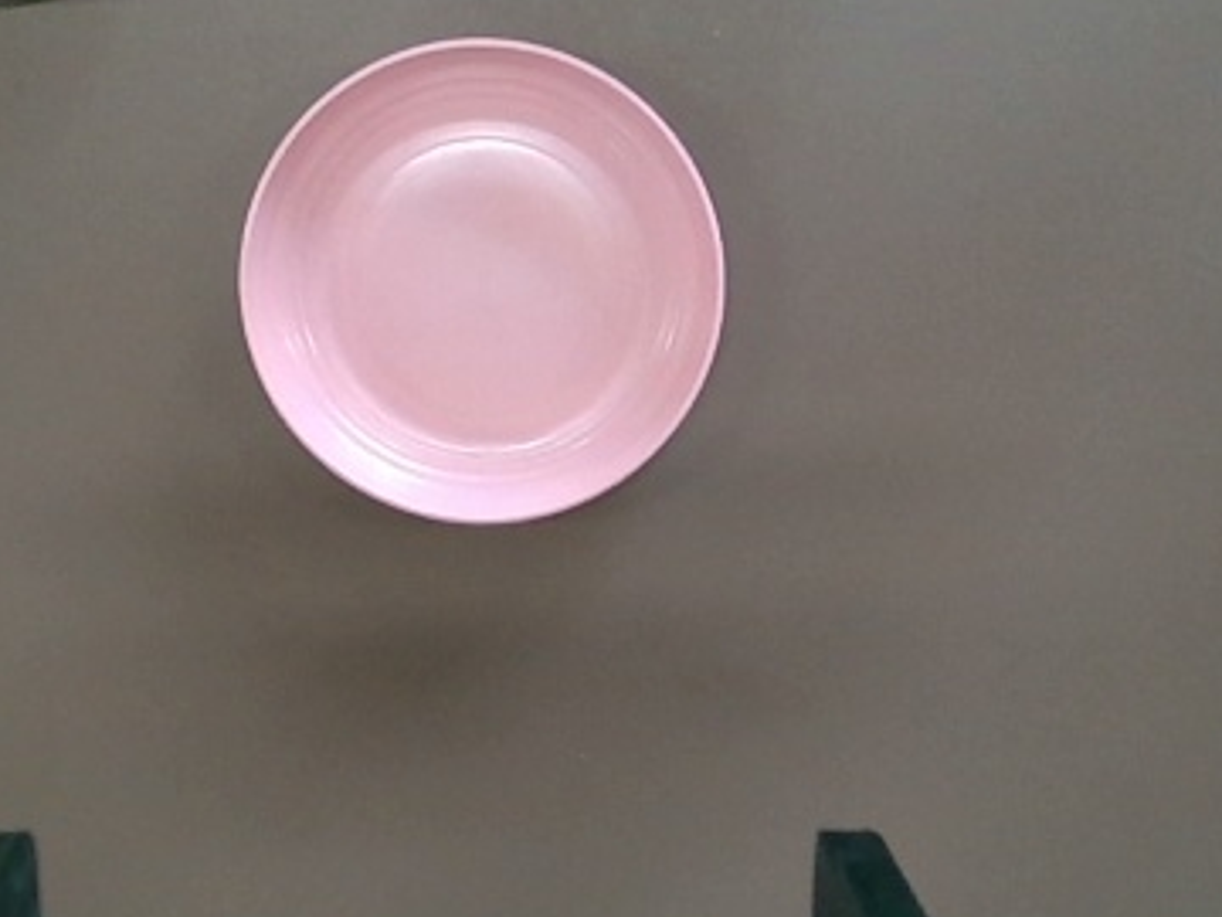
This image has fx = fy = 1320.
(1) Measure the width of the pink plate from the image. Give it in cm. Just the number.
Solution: 19.7
